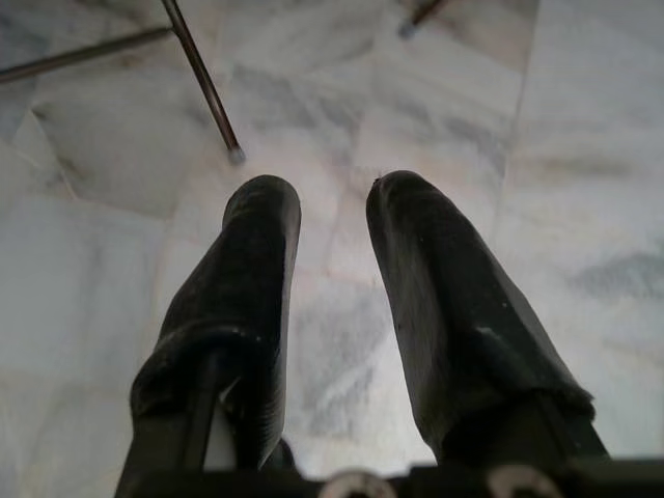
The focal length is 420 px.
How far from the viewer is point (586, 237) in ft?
2.520

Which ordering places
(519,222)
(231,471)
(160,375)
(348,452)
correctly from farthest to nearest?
(519,222), (348,452), (160,375), (231,471)

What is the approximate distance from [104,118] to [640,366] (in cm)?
104.3

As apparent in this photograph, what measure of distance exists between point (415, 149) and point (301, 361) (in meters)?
0.428

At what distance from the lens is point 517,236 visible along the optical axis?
29.60 inches

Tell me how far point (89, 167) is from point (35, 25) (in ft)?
1.115

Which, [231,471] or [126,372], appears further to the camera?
[126,372]

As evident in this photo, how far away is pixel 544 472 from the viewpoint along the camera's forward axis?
0.210ft

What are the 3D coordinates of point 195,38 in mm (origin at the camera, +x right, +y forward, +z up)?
(-270, 831, 403)

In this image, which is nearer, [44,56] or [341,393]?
[341,393]

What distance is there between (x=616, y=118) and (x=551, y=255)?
0.329m

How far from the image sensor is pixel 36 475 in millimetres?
579

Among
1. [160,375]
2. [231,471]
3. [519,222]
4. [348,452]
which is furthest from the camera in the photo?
[519,222]

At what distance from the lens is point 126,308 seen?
64.7 cm

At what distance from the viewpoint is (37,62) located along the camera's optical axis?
69.1cm

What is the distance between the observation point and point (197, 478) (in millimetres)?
61

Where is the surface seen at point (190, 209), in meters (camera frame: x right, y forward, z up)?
(-0.243, 0.720, 0.057)

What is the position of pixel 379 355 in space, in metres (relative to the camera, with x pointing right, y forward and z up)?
(0.073, 0.653, -0.176)

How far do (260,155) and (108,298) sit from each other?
345mm

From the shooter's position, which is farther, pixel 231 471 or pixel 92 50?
pixel 92 50

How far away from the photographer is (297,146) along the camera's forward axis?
764 mm

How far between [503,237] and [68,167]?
31.45 inches

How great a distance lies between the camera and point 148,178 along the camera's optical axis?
29.63 inches
